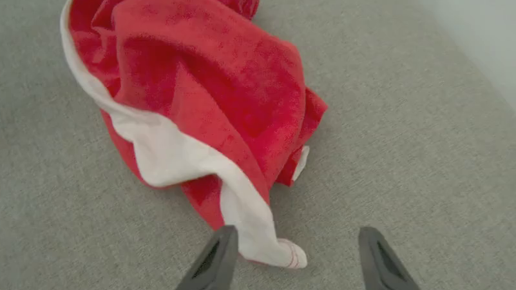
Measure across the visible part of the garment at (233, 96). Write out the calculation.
Actual size ≈ 12.3 cm
Edges: (125, 161), (299, 58)
Size in pixels = √((299 - 125)² + (161 - 58)²) = 202 px
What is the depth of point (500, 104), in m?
0.290
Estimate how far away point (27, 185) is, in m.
0.201
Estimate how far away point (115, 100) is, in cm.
19.0
